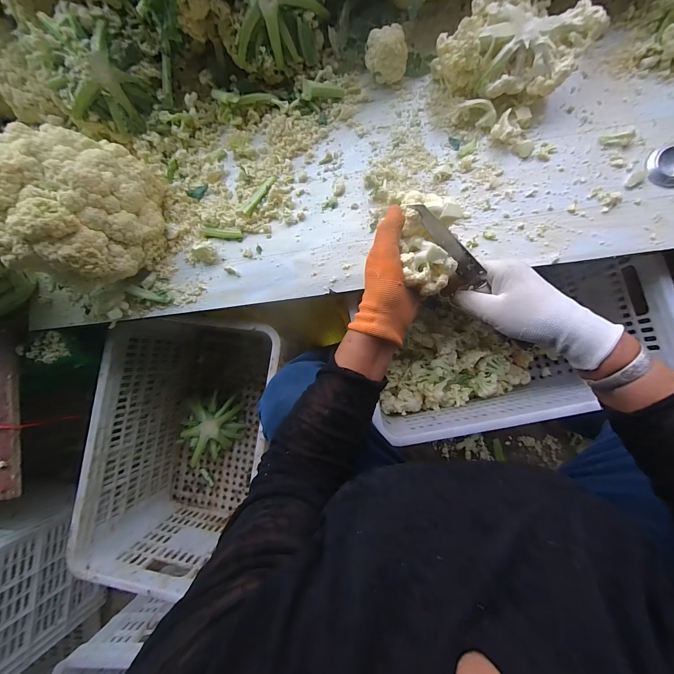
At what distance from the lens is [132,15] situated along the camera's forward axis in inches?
18.56

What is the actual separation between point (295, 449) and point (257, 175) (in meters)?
0.458

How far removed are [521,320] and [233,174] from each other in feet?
1.719

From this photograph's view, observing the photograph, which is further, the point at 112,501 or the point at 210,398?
the point at 210,398

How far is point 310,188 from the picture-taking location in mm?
537

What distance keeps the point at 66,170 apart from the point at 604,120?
30.54 inches

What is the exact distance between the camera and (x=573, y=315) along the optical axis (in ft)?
0.910

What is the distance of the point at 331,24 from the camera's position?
50.7 centimetres

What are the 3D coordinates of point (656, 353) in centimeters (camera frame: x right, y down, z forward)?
(54.1, 2.8, 53.0)

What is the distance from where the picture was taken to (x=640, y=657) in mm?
146

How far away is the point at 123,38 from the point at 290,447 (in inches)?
25.52

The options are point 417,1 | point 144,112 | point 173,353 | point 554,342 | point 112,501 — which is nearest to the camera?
point 554,342

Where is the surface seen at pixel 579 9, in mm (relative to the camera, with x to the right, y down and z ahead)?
(329, -443, 424)

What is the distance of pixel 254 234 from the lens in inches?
21.36

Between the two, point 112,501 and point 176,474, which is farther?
point 176,474

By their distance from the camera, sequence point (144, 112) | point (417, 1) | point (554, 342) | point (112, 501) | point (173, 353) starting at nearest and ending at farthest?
point (554, 342) → point (417, 1) → point (144, 112) → point (112, 501) → point (173, 353)

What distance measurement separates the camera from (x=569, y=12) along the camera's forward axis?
426 millimetres

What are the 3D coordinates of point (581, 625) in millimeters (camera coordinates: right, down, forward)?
(130, 153, 166)

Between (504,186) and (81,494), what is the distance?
0.884m

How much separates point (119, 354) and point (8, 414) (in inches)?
7.10

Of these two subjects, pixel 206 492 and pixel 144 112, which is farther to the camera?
pixel 206 492

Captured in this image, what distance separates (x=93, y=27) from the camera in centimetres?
45.2

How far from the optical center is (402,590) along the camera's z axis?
199 mm
